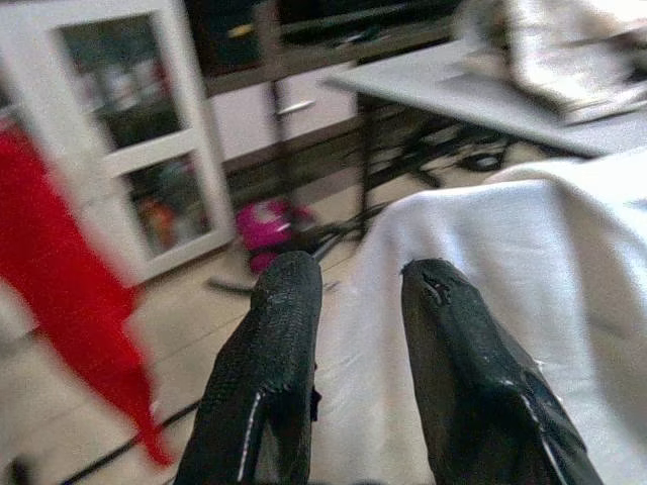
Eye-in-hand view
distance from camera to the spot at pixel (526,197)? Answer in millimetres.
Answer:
169 mm
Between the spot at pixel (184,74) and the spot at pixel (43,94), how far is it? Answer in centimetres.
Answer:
31.9 cm
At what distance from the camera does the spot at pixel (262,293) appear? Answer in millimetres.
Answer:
77 mm
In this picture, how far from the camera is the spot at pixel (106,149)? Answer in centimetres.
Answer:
103.6 cm
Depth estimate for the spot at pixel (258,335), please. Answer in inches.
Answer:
2.6 in
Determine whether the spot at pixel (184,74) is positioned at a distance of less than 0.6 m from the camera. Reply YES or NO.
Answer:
NO
